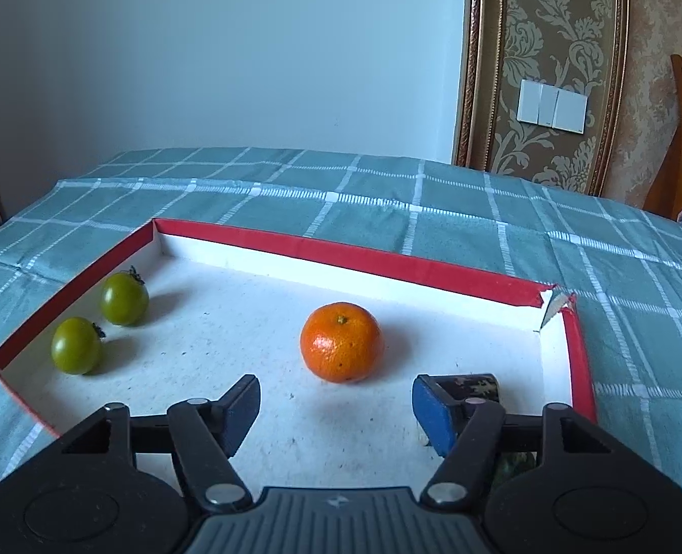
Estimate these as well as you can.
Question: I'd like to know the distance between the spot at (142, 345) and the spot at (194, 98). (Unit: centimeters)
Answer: 66.8

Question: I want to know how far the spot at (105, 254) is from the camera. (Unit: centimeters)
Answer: 24.1

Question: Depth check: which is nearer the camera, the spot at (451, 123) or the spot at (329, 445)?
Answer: spot at (329, 445)

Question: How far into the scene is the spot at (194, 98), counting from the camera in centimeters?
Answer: 69.7

